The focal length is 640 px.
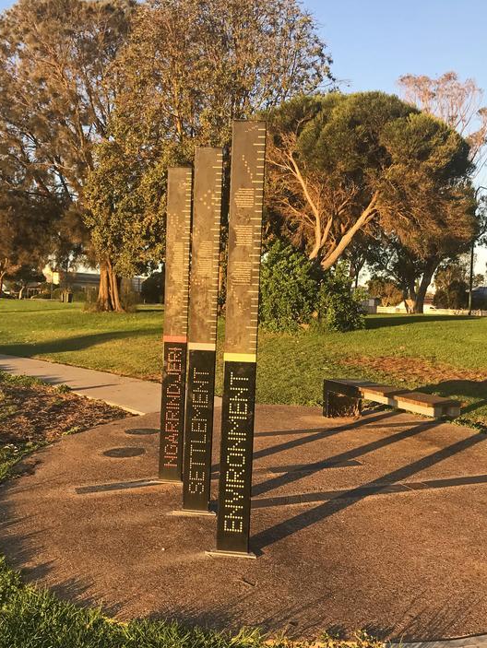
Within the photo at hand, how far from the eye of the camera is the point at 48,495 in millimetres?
5470

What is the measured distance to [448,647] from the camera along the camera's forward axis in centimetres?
322

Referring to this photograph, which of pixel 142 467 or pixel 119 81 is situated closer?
pixel 142 467

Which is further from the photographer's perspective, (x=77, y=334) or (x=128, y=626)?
(x=77, y=334)

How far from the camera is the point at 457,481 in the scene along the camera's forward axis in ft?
20.3

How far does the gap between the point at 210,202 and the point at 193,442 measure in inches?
73.4

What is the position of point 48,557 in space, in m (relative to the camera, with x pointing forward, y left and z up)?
(4.21, 1.29, -1.54)

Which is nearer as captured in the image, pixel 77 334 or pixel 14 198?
pixel 77 334

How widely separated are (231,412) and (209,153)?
1.95m

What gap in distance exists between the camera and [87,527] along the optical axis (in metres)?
4.76

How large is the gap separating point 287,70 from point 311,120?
3214 mm

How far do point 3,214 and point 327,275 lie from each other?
70.0 feet

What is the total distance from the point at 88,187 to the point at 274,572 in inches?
1018

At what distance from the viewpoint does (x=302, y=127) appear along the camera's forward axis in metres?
24.1

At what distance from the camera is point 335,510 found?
5.31 metres

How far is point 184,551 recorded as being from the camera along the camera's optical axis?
434 cm

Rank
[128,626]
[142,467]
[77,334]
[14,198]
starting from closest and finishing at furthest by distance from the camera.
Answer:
[128,626]
[142,467]
[77,334]
[14,198]

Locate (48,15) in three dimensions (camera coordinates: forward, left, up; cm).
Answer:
(3483, 1041, 1650)

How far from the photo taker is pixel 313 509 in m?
5.32

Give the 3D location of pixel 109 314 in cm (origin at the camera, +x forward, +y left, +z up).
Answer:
(3217, 671, 45)

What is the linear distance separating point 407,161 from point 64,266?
1206 inches

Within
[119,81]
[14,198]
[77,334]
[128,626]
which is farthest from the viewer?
[14,198]

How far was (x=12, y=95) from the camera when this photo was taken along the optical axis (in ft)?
117
